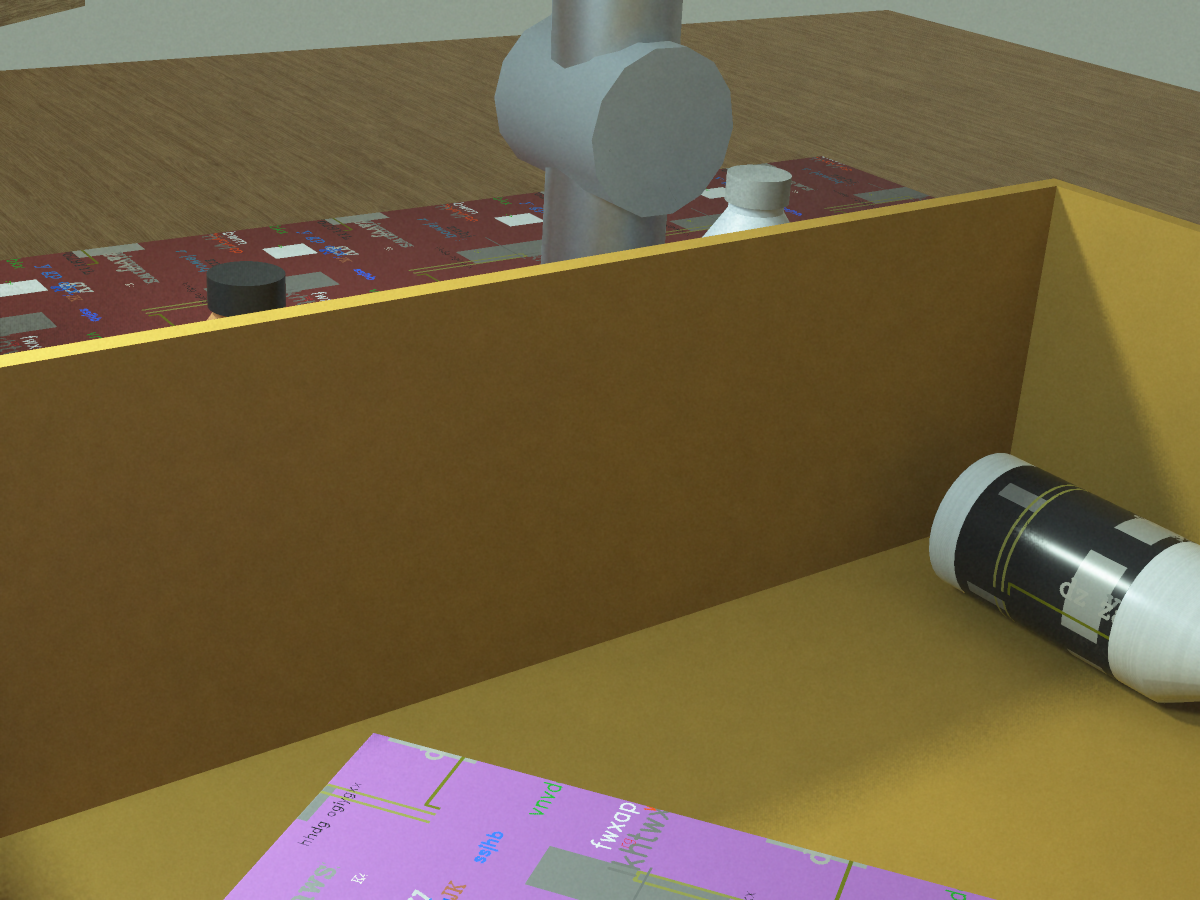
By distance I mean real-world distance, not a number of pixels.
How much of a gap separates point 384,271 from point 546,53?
0.312m

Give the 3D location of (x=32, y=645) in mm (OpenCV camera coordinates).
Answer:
(-184, 63, 557)

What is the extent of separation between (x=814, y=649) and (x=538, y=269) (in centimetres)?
20.8

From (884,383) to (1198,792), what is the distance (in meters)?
0.221

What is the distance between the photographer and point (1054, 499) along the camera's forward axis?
0.723 m

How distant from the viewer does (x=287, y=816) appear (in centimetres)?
59.7

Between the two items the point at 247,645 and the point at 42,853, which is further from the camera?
the point at 247,645

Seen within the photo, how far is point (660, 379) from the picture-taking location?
0.681 metres

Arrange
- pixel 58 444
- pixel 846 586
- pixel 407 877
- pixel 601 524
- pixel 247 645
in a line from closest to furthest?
pixel 407 877, pixel 58 444, pixel 247 645, pixel 601 524, pixel 846 586

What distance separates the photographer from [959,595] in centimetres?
77.4

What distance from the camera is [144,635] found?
0.581 meters

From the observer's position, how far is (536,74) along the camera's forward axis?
0.864 m

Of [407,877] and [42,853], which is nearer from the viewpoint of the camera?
[407,877]

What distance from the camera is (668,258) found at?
0.660 meters

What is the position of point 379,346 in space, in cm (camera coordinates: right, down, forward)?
(-7.6, -3.6, 59.5)

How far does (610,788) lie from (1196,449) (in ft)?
1.027

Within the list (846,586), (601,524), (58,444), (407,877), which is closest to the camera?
(407,877)

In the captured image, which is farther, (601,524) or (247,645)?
(601,524)

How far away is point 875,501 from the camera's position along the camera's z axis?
0.791 metres

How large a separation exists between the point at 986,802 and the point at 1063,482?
169 millimetres

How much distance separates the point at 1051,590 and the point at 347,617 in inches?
11.29

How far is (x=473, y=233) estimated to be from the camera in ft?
4.046

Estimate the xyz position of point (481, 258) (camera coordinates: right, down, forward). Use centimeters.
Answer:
(-8.1, -13.1, 118.2)
